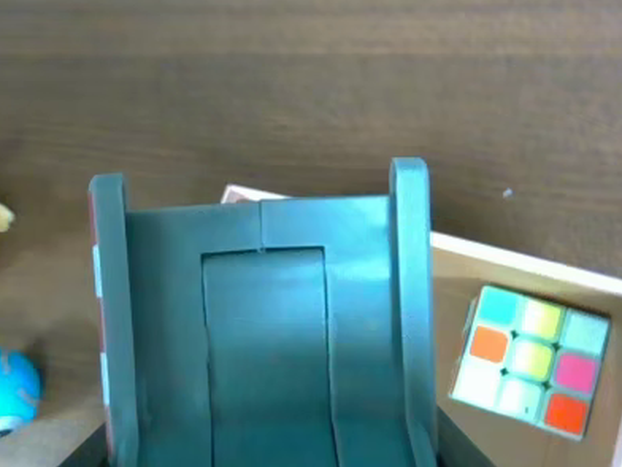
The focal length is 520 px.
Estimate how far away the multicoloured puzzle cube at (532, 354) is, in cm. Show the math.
Actual size ~ 5.5 cm
Edge pixels: (515, 417), (547, 303)
Apparent size = sqrt((547 - 515)**2 + (417 - 303)**2) = 118 px
Depth = focal length * actual size / apparent size = 520 * 5.5 / 118 = 24.2 cm
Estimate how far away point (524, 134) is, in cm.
32.3
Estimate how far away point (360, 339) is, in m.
0.081
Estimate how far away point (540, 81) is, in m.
0.329
